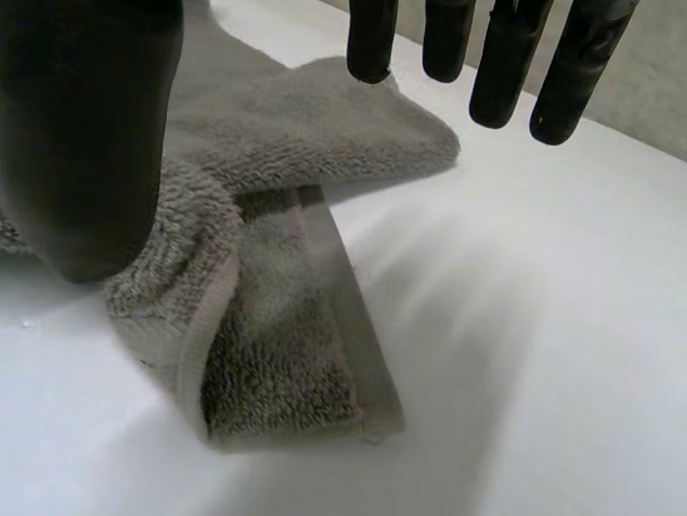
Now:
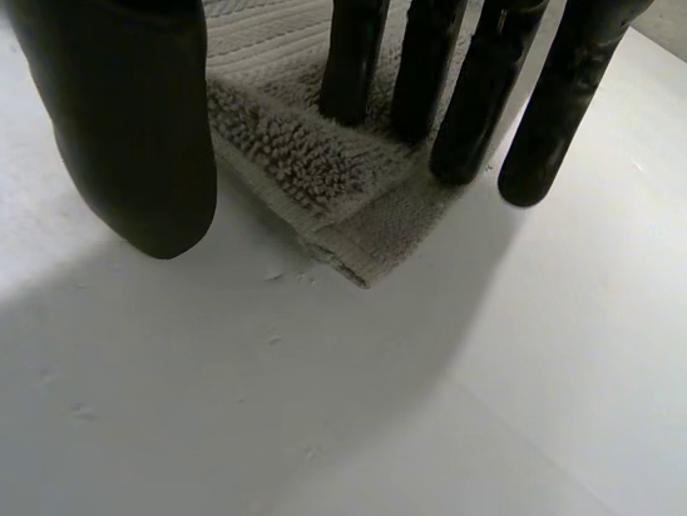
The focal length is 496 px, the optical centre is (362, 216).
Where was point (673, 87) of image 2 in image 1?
out of view
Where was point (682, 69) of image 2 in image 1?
out of view
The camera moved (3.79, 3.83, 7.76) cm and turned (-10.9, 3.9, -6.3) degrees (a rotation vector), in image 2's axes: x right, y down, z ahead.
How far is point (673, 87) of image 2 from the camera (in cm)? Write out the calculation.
Match in image 1: out of view, so can't triangulate
Depth by eye ≈ 43.5 cm
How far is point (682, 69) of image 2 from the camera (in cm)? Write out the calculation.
Match in image 1: out of view, so can't triangulate
Depth by eye ≈ 47.8 cm
